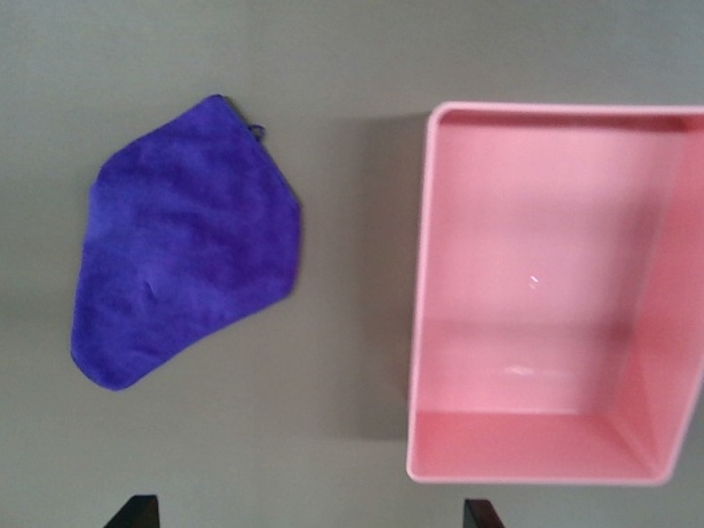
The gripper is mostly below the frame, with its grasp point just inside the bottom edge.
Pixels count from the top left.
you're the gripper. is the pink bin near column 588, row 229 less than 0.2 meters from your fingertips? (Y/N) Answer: N
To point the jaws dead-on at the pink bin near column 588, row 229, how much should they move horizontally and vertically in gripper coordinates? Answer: right 0.231 meters, up 0.108 meters
